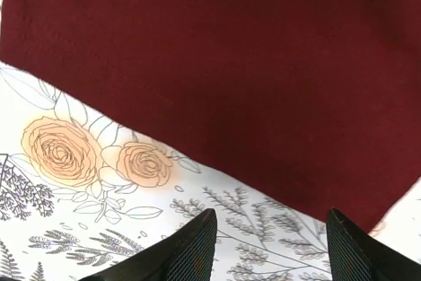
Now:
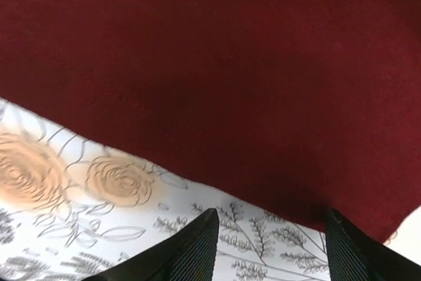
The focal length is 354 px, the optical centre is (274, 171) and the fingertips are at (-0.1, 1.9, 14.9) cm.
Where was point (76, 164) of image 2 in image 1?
[110, 148]
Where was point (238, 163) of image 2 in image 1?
[244, 152]
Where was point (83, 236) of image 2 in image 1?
[110, 213]
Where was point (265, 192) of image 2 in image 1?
[268, 180]
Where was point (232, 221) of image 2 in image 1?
[237, 205]
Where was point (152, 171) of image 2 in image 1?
[171, 156]
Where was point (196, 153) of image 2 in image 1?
[209, 141]
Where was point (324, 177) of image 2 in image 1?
[318, 169]
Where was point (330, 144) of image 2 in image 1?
[322, 138]
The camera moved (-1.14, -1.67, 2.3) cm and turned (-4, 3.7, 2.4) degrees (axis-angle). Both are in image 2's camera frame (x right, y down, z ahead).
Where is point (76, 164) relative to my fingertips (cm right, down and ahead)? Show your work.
In image 1: (110, 148)
Lens distortion: small
Without the rotation = (110, 148) rotated by (4, -3.7, -2.4) degrees = (79, 130)
Parallax in y = 130 - 164 = -34 px
Pixels from centre = 130 - 171 = -41 px
Depth = (focal length * move down - pixels from centre * move ahead) / parallax = (354 * (-1.67) - (-41) * 2.3) / (-34) = (-591.18 - (-94.3)) / (-34) = -496.88 / (-34) = 14.6 cm
Right of the camera = (x - centre x) * depth / focal length = (76 - 274) * 14.6 / 354 = -8.2 cm
Down from the camera = (y - centre y) * depth / focal length = (164 - 171) * 14.6 / 354 = -0.3 cm
From the fingertips = (right, down, depth) - fingertips = (-8.2, -0.3, 14.6) - (-0.1, 1.9, 14.9) = (-8.1, -2.2, -0.3) cm
Would the fingertips close on that exact spot? no
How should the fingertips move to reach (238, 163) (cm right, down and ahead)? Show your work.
In image 1: (244, 152)
Lens distortion: small
Without the rotation = (244, 152) rotated by (4, -3.7, -2.4) degrees = (219, 129)
Parallax in y = 129 - 163 = -34 px
Pixels from centre = 129 - 171 = -42 px
Depth = (focal length * move down - pixels from centre * move ahead) / parallax = (354 * (-1.67) - (-42) * 2.3) / (-34) = (-591.18 - (-96.6)) / (-34) = -494.58 / (-34) = 14.5 cm
Right of the camera = (x - centre x) * depth / focal length = (238 - 274) * 14.5 / 354 = -1.5 cm
Down from the camera = (y - centre y) * depth / focal length = (163 - 171) * 14.5 / 354 = -0.3 cm
From the fingertips = (right, down, depth) - fingertips = (-1.5, -0.3, 14.5) - (-0.1, 1.9, 14.9) = (-1.4, -2.2, -0.4) cm
Would the fingertips close on that exact spot? maybe
